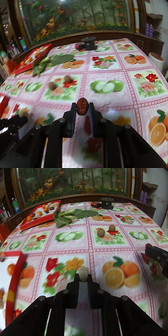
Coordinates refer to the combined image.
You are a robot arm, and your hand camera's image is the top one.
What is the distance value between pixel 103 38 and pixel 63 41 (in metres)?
0.573

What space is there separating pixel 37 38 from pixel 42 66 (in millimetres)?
1203

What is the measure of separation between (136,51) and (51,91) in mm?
369

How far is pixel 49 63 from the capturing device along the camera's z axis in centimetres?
34.4

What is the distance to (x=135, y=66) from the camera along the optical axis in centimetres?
21.8

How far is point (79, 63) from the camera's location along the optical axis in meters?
0.293

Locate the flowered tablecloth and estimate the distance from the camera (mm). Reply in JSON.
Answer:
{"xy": [108, 106], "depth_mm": 154}

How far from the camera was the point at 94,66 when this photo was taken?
0.265 m

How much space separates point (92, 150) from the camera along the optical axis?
3.85 inches

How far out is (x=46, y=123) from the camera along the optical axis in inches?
5.69

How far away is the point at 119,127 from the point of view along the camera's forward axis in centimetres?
6.4

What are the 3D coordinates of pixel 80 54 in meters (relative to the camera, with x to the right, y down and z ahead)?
(-0.018, -0.134, 0.350)

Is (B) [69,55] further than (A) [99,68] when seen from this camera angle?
Yes

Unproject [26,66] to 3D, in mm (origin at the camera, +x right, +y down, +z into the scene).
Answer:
(-301, -94, 328)

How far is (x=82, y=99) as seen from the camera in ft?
0.393

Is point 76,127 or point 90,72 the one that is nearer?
point 76,127

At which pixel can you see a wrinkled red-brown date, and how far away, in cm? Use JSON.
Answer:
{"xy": [82, 106], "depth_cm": 11.0}

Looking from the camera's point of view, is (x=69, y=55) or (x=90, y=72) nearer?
(x=90, y=72)
